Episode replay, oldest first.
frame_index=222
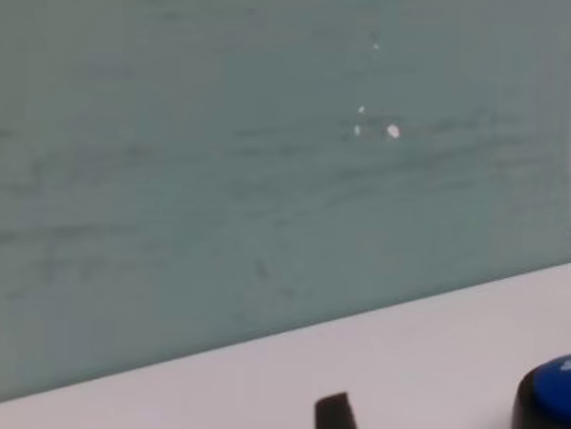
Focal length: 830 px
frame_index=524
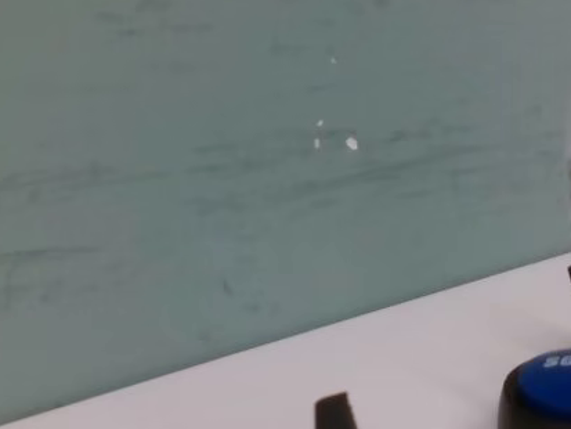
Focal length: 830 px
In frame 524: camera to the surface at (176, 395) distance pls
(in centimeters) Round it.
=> The surface at (176, 395) sits about 51 centimeters away.
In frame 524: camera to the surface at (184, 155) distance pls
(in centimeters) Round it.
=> Depth: 53 centimeters.
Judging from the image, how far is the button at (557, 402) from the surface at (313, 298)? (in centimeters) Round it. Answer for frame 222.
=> ~24 centimeters
